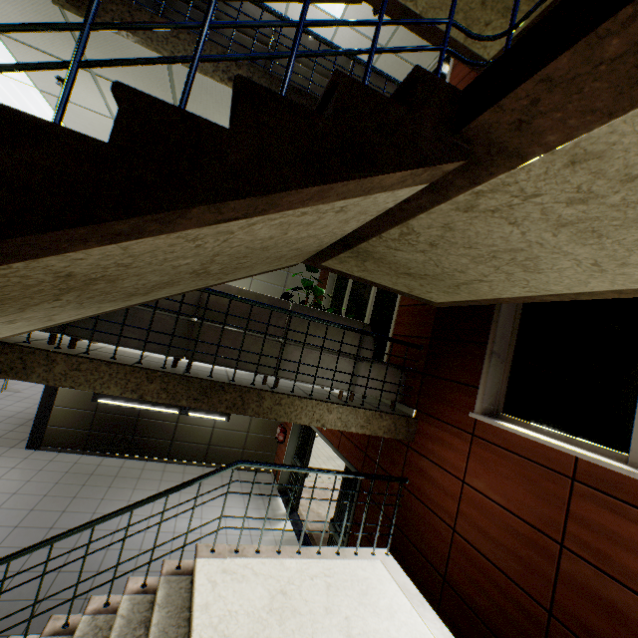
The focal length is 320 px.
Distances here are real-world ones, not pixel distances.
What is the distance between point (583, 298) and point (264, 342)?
3159mm

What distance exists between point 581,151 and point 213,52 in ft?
12.5

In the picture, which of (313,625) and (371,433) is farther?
(371,433)

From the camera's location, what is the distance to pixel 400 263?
2949 millimetres

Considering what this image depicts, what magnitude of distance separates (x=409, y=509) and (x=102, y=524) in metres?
5.64

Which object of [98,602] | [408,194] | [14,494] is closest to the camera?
[408,194]

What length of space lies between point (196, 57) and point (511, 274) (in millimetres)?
2503

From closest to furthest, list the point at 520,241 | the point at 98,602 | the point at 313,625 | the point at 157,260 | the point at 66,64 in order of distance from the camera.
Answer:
1. the point at 66,64
2. the point at 157,260
3. the point at 520,241
4. the point at 313,625
5. the point at 98,602

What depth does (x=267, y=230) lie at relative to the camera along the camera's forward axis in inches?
59.7

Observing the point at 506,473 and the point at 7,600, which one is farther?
the point at 7,600

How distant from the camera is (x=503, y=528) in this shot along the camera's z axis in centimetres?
287

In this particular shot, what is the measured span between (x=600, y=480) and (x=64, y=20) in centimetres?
642

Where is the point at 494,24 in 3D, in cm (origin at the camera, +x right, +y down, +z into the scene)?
(221, -369, 400)

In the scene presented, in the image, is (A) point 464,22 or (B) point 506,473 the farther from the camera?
(A) point 464,22

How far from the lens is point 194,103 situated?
4105 millimetres

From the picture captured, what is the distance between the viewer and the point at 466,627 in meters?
2.96

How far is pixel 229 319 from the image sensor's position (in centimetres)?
384

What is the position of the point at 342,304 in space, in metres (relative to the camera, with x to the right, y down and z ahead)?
(0.61, -0.38, 8.29)

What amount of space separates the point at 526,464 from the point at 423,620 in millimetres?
1913

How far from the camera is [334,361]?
14.0 feet

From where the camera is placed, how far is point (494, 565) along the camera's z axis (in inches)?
113

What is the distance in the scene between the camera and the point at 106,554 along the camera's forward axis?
523 cm

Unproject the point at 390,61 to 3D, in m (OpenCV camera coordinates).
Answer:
(1.50, -5.43, 6.73)
